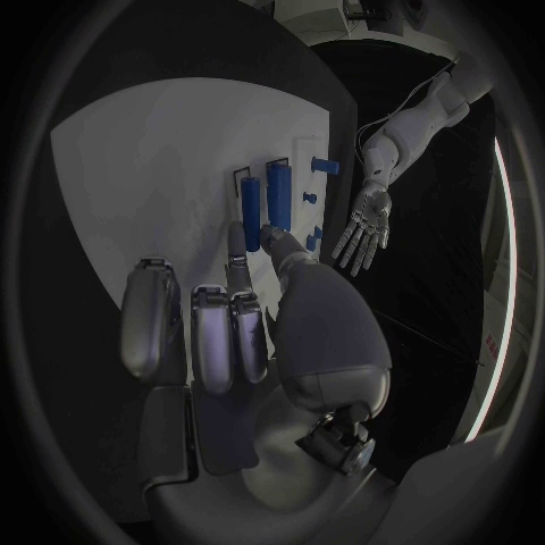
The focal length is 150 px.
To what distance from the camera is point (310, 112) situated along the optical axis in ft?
0.651

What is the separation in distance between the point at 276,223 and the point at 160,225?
11.6 cm

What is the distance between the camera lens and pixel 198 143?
9.7 cm

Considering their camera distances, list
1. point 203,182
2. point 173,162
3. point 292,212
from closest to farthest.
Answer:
point 173,162, point 203,182, point 292,212

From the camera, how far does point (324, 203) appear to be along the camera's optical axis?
347 mm

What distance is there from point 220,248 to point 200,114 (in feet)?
0.330

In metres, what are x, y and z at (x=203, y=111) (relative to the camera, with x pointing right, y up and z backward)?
(-0.052, 0.102, -0.090)

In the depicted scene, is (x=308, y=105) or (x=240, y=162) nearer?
(x=240, y=162)

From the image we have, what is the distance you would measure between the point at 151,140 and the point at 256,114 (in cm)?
10.6

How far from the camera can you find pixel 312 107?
19.9cm

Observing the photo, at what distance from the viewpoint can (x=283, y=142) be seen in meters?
0.171

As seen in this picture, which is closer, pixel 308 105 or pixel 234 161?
pixel 234 161

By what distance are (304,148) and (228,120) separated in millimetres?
144

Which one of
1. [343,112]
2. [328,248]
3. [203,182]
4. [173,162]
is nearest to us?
[173,162]

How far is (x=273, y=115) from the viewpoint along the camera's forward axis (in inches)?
5.65

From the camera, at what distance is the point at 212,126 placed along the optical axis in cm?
10.0

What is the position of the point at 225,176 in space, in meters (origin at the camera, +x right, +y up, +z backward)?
(-0.040, 0.070, -0.127)

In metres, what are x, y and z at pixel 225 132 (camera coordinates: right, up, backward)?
(-0.039, 0.099, -0.110)

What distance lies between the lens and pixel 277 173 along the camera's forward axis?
0.139 m

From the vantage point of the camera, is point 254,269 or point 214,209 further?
point 254,269

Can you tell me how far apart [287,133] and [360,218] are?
251mm

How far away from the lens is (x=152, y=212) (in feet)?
0.286
